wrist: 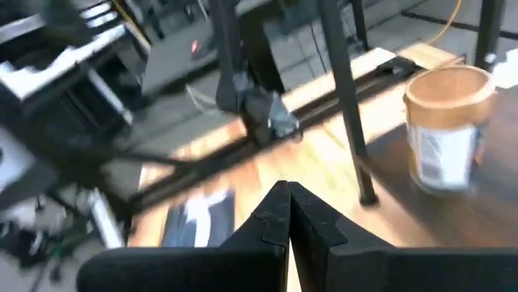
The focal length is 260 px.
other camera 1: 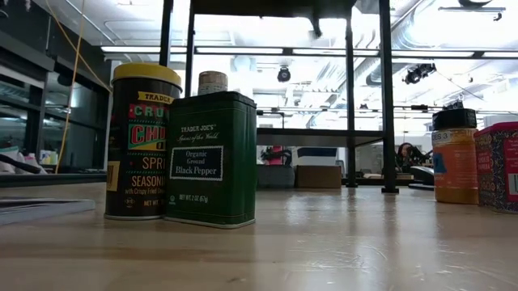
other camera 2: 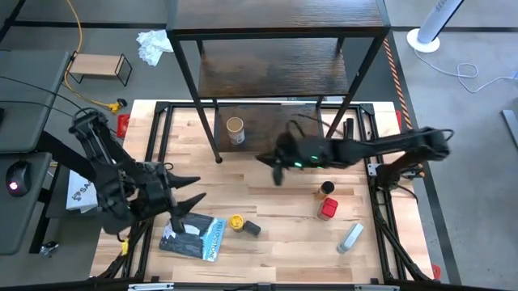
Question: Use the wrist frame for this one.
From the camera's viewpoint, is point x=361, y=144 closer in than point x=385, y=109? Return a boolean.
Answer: true

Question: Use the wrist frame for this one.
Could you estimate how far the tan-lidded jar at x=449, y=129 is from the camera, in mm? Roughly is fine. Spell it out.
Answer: two hundred eight millimetres

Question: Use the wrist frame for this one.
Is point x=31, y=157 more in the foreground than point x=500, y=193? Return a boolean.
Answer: false

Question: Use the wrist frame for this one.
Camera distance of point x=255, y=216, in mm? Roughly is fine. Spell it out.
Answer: seventy-three millimetres

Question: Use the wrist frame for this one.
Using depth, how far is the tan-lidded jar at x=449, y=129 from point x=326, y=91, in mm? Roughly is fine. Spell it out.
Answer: four hundred eighty-one millimetres

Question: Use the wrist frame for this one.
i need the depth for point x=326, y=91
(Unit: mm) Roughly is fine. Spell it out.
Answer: six hundred seventy-two millimetres

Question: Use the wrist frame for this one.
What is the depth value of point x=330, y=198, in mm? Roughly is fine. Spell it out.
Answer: four hundred thirty-eight millimetres

